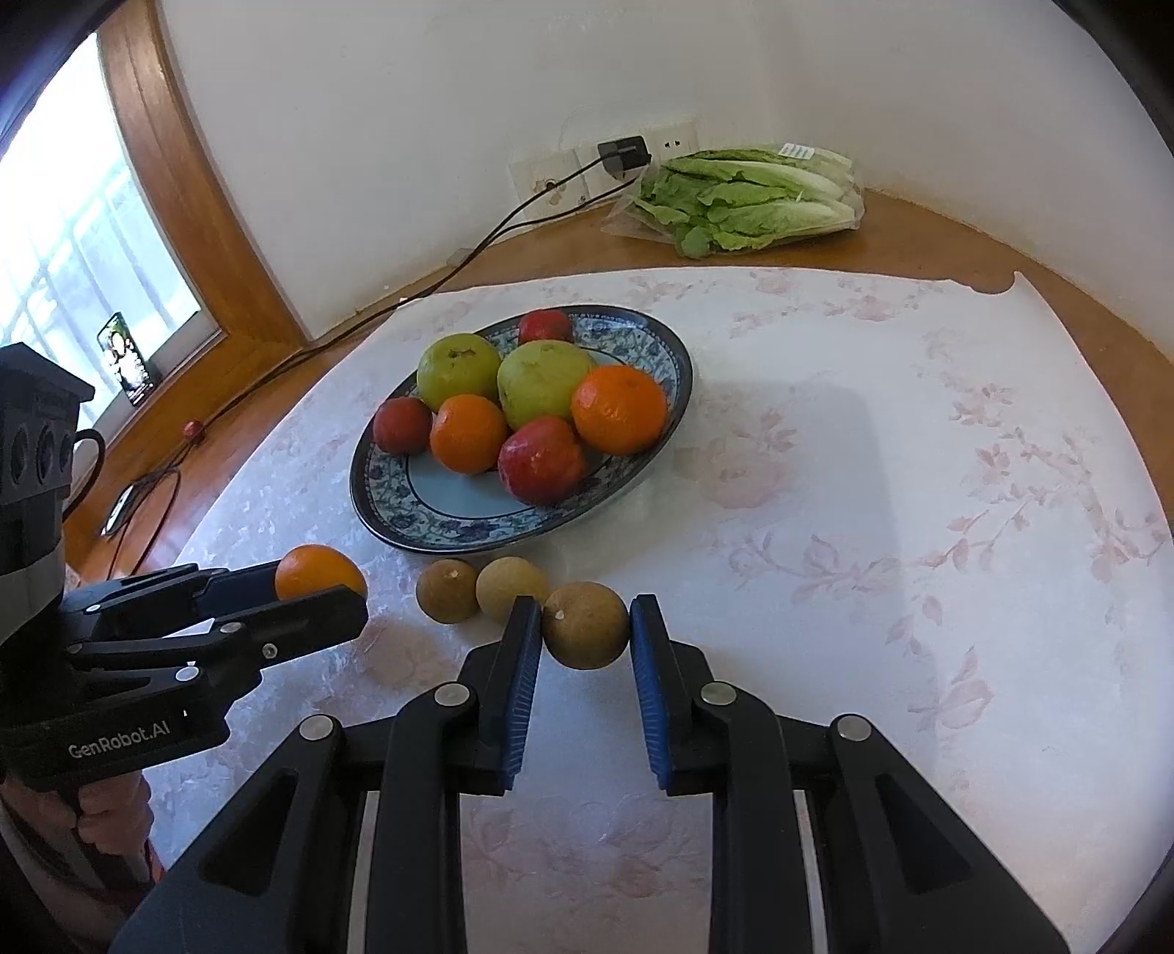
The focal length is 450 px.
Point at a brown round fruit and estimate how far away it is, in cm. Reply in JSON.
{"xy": [585, 625], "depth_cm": 11.2}
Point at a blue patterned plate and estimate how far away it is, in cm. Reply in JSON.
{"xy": [447, 525], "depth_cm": 18.3}
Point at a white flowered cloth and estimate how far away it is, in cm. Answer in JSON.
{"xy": [917, 477], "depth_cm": 14.2}
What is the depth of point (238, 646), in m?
0.091
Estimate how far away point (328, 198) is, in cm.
39.3
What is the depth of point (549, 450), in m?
0.159
